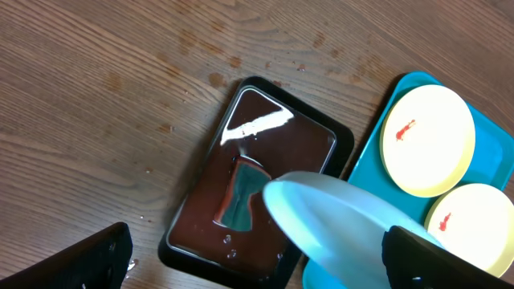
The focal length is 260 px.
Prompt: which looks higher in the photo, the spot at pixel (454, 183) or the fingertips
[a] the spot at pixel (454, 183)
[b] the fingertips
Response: a

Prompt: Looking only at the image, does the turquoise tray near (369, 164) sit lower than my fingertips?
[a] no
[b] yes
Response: a

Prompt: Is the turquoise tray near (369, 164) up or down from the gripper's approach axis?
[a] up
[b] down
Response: b

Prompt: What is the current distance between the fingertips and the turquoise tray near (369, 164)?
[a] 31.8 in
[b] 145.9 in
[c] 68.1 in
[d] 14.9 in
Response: d

